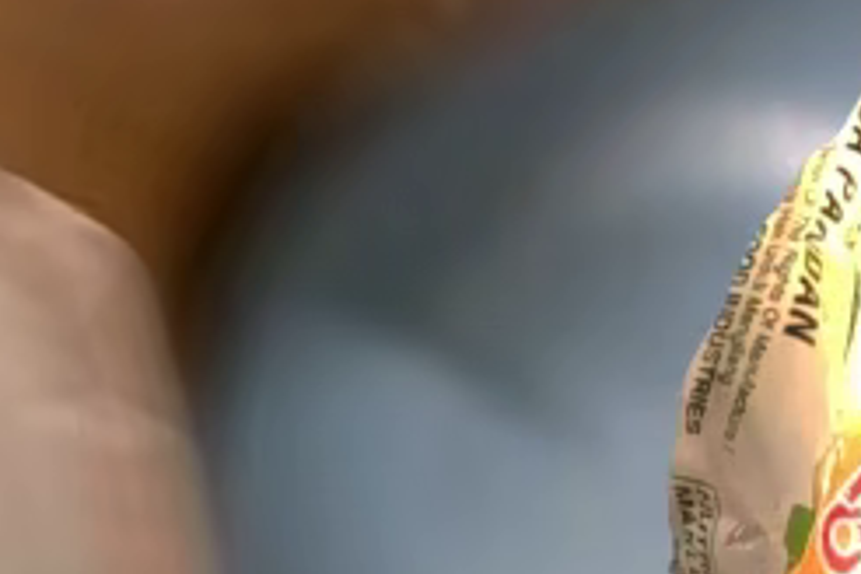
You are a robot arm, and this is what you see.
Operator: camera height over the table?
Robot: It's 23.5 cm up.
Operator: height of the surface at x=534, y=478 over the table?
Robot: It's 0.0 cm up.
